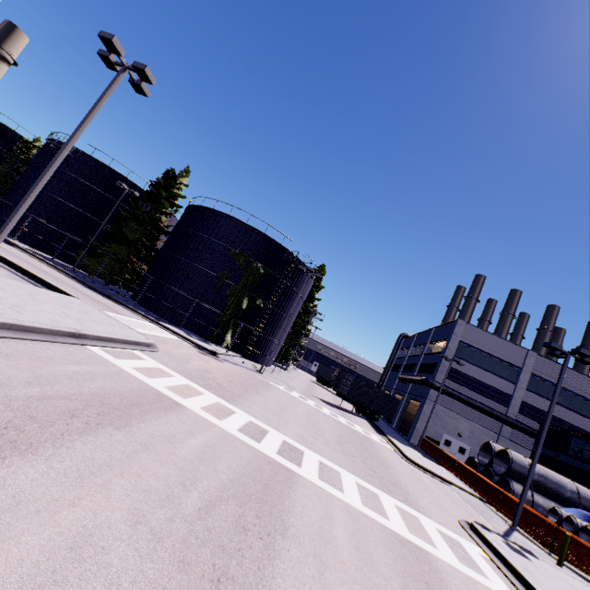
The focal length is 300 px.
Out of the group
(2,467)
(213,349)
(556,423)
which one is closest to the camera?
(2,467)

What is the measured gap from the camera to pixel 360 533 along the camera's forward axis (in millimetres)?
6715

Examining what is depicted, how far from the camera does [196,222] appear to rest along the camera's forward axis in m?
31.1

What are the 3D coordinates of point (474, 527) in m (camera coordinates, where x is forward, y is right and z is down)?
(11.16, 6.78, 8.80)

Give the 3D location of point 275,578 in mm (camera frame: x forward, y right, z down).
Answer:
(4156, -279, 3994)

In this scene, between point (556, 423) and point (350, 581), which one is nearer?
point (350, 581)

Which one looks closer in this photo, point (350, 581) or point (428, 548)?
point (350, 581)

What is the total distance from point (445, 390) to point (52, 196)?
48432 millimetres

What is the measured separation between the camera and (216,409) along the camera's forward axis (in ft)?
33.2

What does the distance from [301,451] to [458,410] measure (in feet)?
96.2

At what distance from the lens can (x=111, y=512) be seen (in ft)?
12.6

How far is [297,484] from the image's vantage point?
7.55 m

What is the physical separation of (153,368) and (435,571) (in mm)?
10278

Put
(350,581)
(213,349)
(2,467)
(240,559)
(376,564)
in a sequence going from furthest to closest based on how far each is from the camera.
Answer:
(213,349), (376,564), (350,581), (240,559), (2,467)

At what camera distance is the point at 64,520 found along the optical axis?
342 cm

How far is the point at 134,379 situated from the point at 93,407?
2871 mm

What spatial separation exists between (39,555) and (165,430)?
156 inches

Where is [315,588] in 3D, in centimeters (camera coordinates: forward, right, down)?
(436, 31, 434)

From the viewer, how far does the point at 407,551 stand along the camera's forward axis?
6996mm

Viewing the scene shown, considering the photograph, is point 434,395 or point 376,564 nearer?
point 376,564

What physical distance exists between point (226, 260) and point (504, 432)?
34.5 metres

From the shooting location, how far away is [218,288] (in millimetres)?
28969

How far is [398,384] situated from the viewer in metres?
46.9
